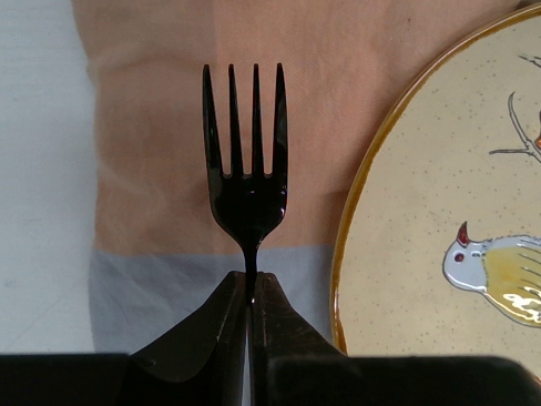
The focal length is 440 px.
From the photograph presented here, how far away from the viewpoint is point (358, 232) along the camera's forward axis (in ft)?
0.53

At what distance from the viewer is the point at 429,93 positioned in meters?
0.15

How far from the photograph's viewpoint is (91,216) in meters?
0.19

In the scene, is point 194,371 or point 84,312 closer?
point 194,371

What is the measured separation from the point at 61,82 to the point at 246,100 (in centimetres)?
8.2

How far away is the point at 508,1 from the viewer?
13.8 cm

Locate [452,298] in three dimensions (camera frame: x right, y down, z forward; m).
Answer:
(0.073, 0.038, 0.171)

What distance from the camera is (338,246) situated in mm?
160

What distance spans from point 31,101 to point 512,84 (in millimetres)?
184

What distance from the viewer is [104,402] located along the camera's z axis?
0.103 ft

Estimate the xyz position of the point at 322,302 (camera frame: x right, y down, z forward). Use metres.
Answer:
(0.021, 0.041, 0.176)

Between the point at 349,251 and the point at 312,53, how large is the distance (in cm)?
7.1

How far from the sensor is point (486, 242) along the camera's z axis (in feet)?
0.54

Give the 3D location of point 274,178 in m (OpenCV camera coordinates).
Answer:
(0.001, -0.007, 0.132)

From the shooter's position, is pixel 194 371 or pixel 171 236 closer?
pixel 194 371

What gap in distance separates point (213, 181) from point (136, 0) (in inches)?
2.60

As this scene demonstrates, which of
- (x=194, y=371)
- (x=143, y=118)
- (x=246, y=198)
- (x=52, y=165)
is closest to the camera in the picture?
(x=194, y=371)

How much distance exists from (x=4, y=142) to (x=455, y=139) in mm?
183

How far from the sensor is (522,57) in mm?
144

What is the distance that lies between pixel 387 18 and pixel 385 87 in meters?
0.02

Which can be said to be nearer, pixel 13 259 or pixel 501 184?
pixel 501 184

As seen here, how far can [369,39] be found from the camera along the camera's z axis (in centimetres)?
14.8

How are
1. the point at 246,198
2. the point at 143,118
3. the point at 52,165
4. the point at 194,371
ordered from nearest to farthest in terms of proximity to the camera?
the point at 194,371, the point at 246,198, the point at 143,118, the point at 52,165
